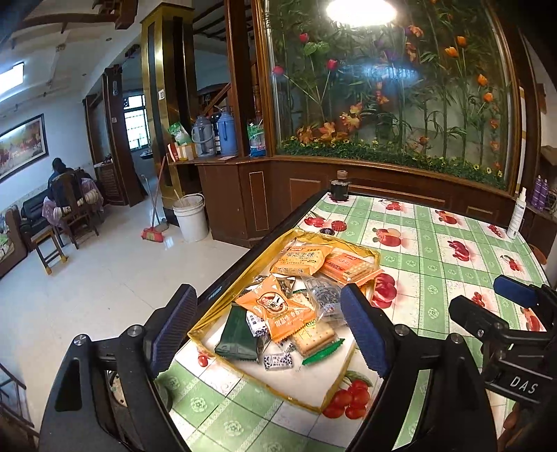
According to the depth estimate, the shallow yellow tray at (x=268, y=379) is 215mm from the camera.
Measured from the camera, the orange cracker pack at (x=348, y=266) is 322mm away.
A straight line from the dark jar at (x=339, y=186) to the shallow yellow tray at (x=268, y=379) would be 583mm long.
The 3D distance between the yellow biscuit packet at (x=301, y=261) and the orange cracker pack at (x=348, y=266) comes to 80mm.
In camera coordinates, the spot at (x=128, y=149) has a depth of 2919mm.
